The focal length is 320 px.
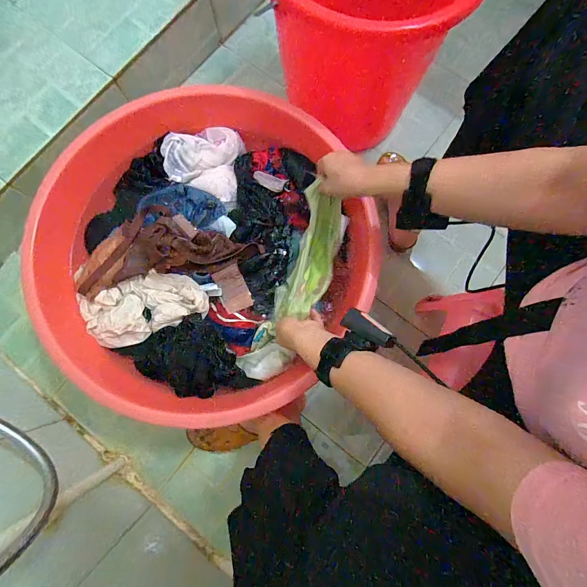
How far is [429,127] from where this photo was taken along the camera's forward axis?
0.79 m

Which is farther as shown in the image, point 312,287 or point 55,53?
point 55,53

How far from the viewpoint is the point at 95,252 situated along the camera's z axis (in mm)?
580

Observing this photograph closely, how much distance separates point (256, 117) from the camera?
0.60 meters

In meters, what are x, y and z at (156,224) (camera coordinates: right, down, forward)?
(-0.242, -0.122, 0.572)

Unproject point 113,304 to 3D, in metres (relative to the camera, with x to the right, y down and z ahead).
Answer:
(-0.321, 0.020, 0.578)

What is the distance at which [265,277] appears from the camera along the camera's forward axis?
1.939 feet

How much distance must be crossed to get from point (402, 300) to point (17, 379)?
2.685 ft

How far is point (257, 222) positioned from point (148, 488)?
55.3 cm

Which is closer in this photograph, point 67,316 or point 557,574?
point 557,574

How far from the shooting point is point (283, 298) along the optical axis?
1.908 ft

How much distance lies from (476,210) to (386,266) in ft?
1.15

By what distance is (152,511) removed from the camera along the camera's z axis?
24.57 inches

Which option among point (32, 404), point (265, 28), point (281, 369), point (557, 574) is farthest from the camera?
point (265, 28)

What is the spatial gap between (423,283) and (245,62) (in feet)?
2.33

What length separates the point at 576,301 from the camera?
0.28 metres

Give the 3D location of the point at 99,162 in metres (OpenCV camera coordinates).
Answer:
(-0.360, -0.243, 0.601)

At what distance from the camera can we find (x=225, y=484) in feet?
2.06

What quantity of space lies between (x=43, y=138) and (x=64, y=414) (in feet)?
1.81

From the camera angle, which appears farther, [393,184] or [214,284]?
[214,284]

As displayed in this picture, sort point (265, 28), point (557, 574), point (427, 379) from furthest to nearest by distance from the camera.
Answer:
point (265, 28)
point (427, 379)
point (557, 574)

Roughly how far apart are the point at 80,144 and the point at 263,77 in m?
0.50

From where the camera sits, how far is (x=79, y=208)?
607 millimetres
